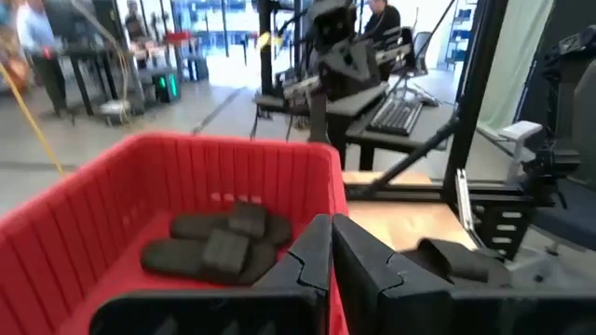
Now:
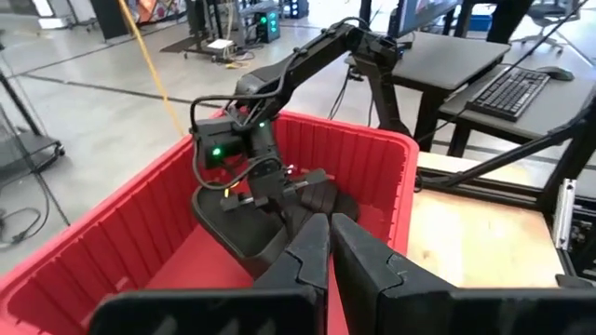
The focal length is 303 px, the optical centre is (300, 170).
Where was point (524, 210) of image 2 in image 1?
[434, 205]
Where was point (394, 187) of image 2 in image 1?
[324, 196]
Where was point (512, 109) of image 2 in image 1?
[403, 127]
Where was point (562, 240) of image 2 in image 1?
[468, 222]
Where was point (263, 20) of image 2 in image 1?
[161, 81]
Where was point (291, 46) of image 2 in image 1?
[195, 104]
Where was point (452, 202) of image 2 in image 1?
[374, 208]
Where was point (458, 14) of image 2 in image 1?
hidden
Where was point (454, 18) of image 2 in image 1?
hidden
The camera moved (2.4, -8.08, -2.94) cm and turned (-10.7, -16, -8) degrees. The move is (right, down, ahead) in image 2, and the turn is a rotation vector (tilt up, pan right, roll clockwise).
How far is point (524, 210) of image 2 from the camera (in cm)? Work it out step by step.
Same point in image 1: (434, 205)
Lens distortion: small
Corrected for the turn = (434, 205) rotated by (10.7, 16, 8) degrees = (547, 177)
Parallax in y = 177 - 210 = -33 px
Pixels from centre = 177 - 170 = 7 px
Depth = (focal length * move down - pixels from centre * move ahead) / parallax = (303 * (-8.08) - 7 * (-2.94)) / (-33) = (-2448.24 - (-20.58)) / (-33) = -2427.66 / (-33) = 73.6 cm
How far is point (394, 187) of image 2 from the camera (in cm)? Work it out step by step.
Same point in image 1: (324, 196)
Lens distortion: small
Corrected for the turn = (324, 196) rotated by (10.7, 16, 8) degrees = (413, 148)
Parallax in y = 148 - 187 = -39 px
Pixels from centre = 148 - 170 = -22 px
Depth = (focal length * move down - pixels from centre * move ahead) / parallax = (303 * (-8.08) - (-22) * (-2.94)) / (-39) = (-2448.24 - 64.68) / (-39) = -2512.92 / (-39) = 64.4 cm
